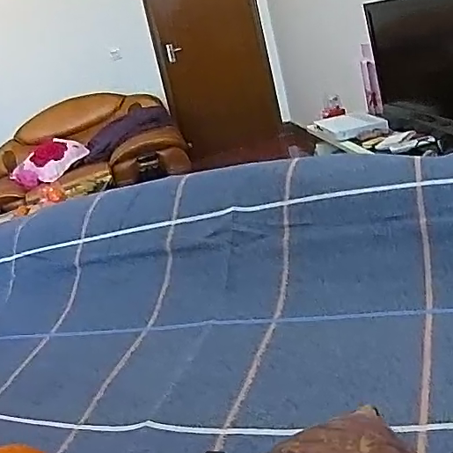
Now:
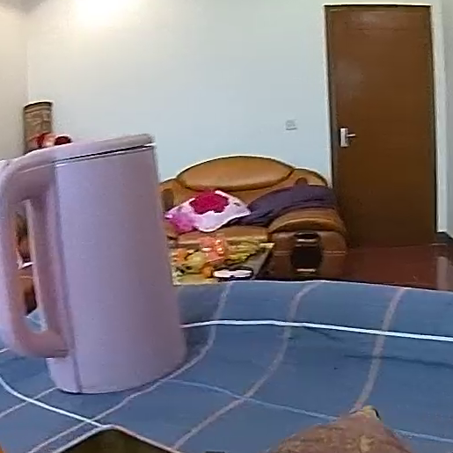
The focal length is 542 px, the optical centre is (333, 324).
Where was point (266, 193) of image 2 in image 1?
[102, 128]
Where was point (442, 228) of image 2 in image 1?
[287, 118]
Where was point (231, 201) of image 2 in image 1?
[70, 145]
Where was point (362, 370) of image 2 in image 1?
[70, 282]
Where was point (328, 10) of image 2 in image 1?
out of view
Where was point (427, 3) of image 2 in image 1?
out of view
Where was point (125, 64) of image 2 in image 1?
out of view
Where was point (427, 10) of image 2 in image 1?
out of view
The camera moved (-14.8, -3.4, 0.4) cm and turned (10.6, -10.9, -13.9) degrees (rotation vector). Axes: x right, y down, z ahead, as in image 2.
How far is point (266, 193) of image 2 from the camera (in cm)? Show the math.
In image 1: (102, 128)
Lens distortion: too large to triangulate
Depth by eye: about 375.2 cm
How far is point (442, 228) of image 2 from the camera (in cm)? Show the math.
In image 1: (287, 118)
Lens distortion: too large to triangulate
Depth by eye: about 445.8 cm
